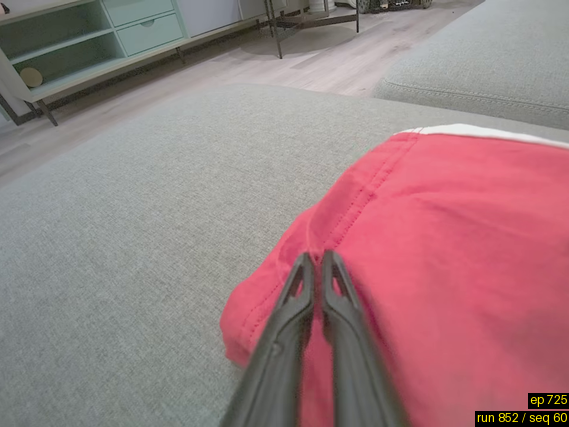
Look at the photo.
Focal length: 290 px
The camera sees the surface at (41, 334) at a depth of 0.175 m.
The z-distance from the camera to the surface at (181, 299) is 0.164 m.
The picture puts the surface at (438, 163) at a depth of 0.138 m.
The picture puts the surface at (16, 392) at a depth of 0.153 m.
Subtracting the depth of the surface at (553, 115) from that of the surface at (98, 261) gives -0.134 m.
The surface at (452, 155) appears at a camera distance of 0.140 m.
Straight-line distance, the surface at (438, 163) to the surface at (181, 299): 0.153 m.
